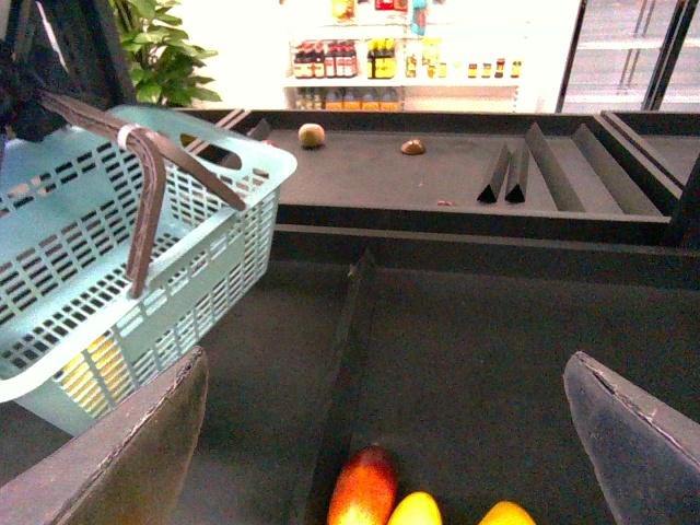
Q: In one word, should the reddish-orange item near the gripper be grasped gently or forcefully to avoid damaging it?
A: Gently
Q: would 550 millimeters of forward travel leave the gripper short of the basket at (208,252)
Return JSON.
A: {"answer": false}
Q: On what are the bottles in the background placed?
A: The bottles are on the white shelves in the background.
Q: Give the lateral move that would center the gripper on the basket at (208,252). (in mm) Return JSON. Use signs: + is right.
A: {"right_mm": -147}
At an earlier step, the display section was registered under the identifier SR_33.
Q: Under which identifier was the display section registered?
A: SR_33
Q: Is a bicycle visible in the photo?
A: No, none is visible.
